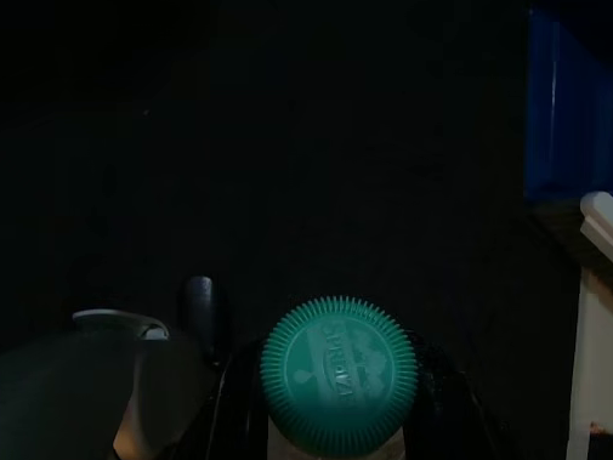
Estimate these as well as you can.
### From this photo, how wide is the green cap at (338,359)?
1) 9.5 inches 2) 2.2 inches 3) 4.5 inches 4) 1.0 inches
4) 1.0 inches

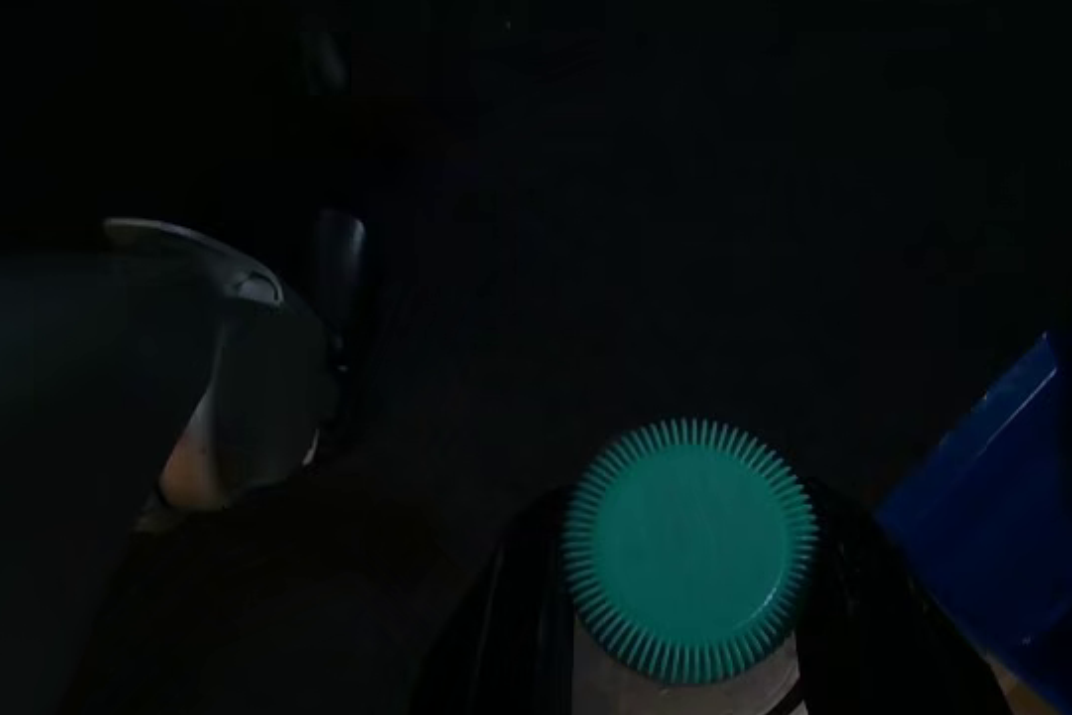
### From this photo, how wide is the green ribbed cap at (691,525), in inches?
1.0 inches

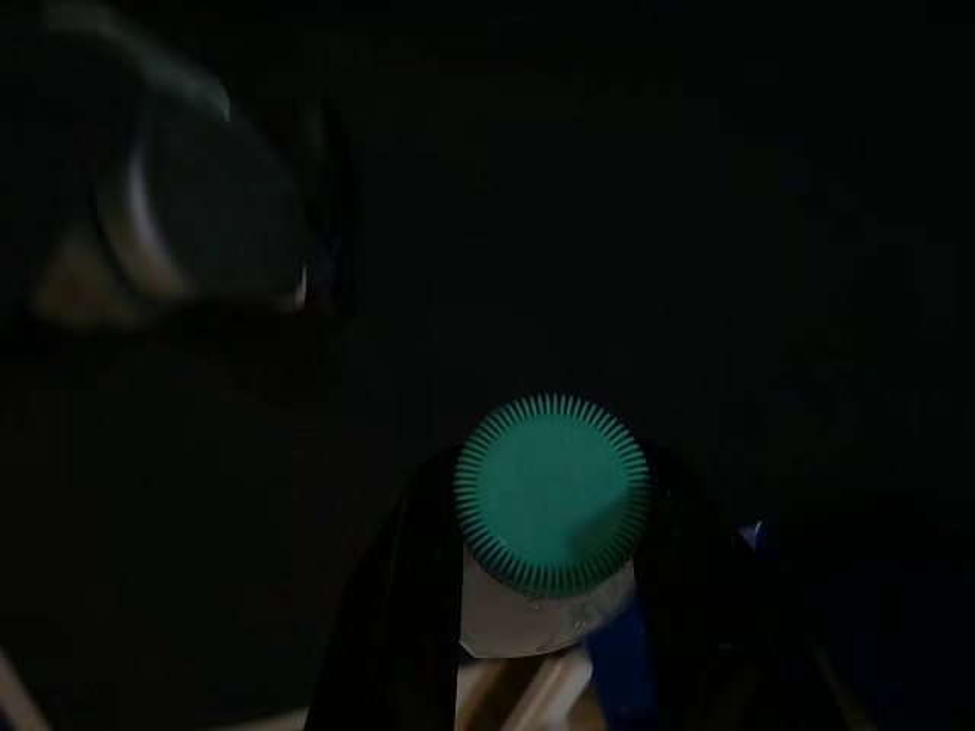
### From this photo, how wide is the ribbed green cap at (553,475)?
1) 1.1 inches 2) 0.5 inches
1) 1.1 inches

